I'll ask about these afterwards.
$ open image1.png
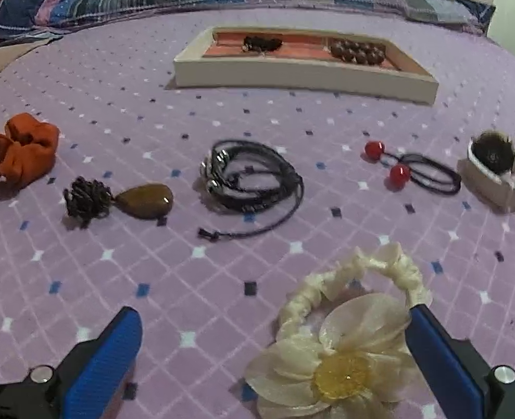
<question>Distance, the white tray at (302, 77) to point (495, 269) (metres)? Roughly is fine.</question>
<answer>~0.29 m.</answer>
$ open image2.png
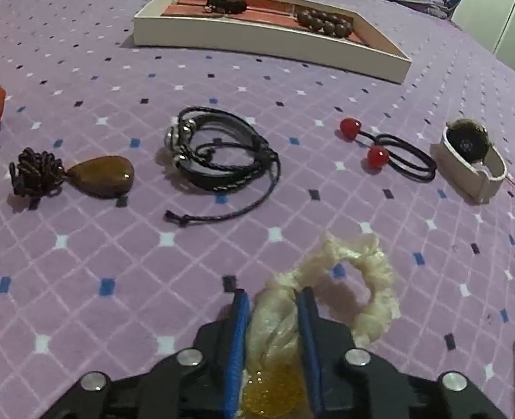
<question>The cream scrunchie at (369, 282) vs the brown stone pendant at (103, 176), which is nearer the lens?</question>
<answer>The cream scrunchie.</answer>
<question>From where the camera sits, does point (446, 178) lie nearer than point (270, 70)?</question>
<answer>Yes.</answer>
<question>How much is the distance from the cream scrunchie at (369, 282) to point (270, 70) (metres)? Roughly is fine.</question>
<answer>~0.24 m.</answer>
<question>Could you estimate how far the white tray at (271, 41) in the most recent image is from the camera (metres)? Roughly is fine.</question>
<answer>~0.31 m.</answer>
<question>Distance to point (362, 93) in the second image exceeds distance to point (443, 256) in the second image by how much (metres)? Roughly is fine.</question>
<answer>~0.13 m.</answer>
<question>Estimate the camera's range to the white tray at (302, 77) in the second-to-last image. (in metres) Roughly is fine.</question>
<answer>~0.35 m.</answer>
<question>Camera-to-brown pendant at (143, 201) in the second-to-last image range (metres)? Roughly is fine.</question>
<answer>~0.19 m.</answer>
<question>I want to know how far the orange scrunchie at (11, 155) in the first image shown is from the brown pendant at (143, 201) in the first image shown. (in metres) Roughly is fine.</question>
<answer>~0.13 m.</answer>
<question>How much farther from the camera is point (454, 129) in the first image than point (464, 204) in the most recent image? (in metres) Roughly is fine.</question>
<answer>0.09 m.</answer>
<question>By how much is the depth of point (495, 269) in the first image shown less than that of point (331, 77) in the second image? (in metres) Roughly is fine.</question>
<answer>0.16 m.</answer>
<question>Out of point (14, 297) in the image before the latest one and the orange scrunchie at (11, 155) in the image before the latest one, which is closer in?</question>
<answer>Point (14, 297) in the image before the latest one.</answer>
